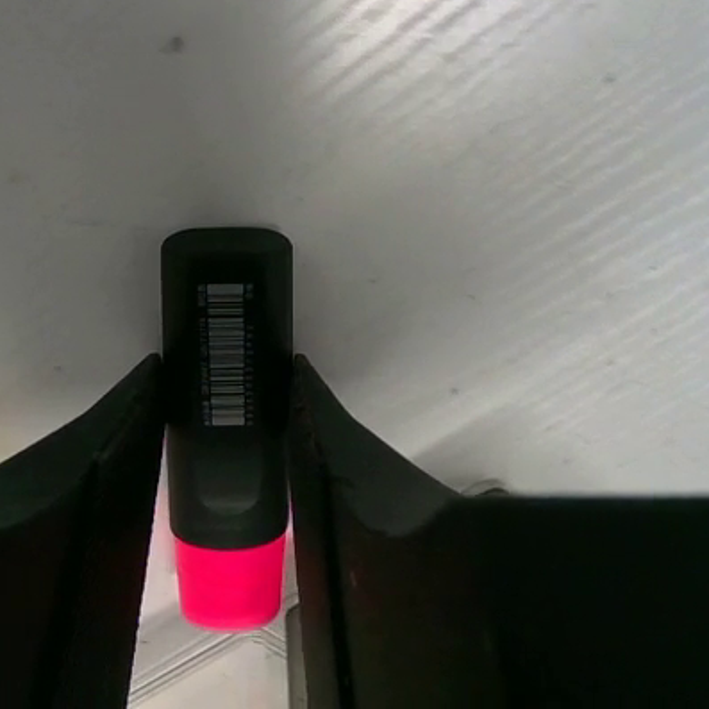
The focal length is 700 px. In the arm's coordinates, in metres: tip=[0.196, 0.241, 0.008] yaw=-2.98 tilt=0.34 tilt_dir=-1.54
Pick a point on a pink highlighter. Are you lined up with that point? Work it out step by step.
Pink highlighter: at (227, 275)
Spot straight below the gripper: (224, 368)
Offset right in the image: about 0.001 m
Offset up in the image: about 0.029 m
Image right, in the arm's axes = (cos(yaw), sin(yaw)) = (cos(-2.98), sin(-2.98)) = (-0.987, -0.161)
Image up, in the arm's axes = (-sin(yaw), cos(yaw)) = (0.161, -0.987)
Move = offset right * image right + offset up * image up = 0.001 * (-0.987, -0.161) + 0.029 * (0.161, -0.987) = (0.004, -0.029) m
Target = tip + move = (0.196, 0.241) + (0.004, -0.029) = (0.200, 0.212) m
Length of the move = sqrt(0.004^2 + (-0.029)^2) = 0.029 m
Lined up (within 0.02 m)? 0.029 >= 0.02, so no
